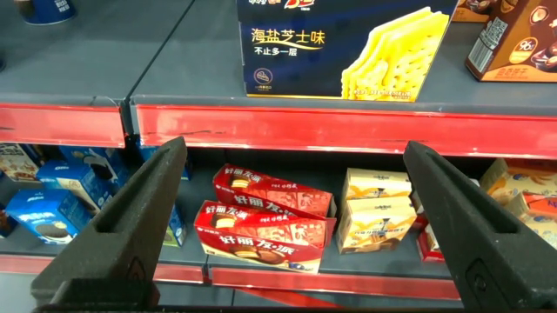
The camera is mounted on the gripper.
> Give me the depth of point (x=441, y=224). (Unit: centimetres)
9.5 cm
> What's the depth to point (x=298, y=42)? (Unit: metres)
0.229 m
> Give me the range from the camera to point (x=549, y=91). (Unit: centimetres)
27.3 cm
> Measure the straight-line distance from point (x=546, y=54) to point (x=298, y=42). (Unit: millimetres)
235 mm
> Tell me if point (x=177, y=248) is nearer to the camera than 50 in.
yes
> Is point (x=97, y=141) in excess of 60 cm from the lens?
no
